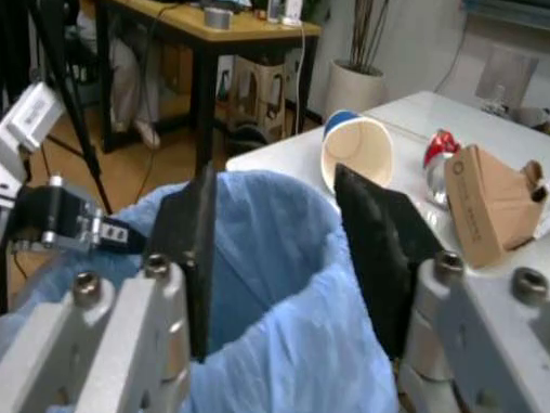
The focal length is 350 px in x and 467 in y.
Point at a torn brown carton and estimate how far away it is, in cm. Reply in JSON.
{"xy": [503, 207], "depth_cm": 36.8}
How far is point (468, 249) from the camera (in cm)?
38.2
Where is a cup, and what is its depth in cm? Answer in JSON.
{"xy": [356, 142], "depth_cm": 45.3}
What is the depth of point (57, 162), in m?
1.996
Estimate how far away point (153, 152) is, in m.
2.315
